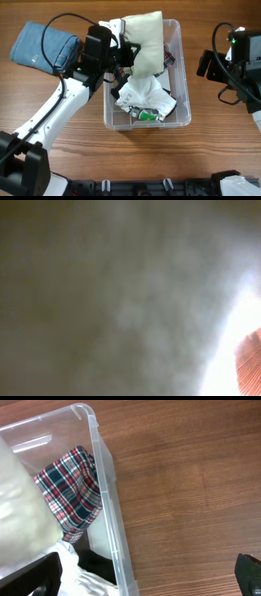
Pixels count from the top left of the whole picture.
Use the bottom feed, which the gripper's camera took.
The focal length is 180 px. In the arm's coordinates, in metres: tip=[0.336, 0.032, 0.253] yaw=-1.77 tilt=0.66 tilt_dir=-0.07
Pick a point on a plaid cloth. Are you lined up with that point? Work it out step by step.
Plaid cloth: pixel (70, 490)
Going straight down, the gripper lands at: (167, 544)
Offset right in the picture ≈ -0.169 m
Offset up in the picture ≈ 0.092 m
Picture right, in the arm's axes = (cos(yaw), sin(yaw)) = (cos(-1.77), sin(-1.77)) = (-0.198, -0.980)
Picture up, in the arm's axes = (-sin(yaw), cos(yaw)) = (0.980, -0.198)
Move = offset right · picture right + offset up · picture up = -0.169 · (-0.198, -0.980) + 0.092 · (0.980, -0.198) = (0.124, 0.147) m
New position = tip + move = (0.336, 0.032) + (0.124, 0.147) = (0.460, 0.179) m
Length of the move = √(0.124² + 0.147²) = 0.192 m
Lined up (within 0.02 m)? 0.192 ≥ 0.02, so no
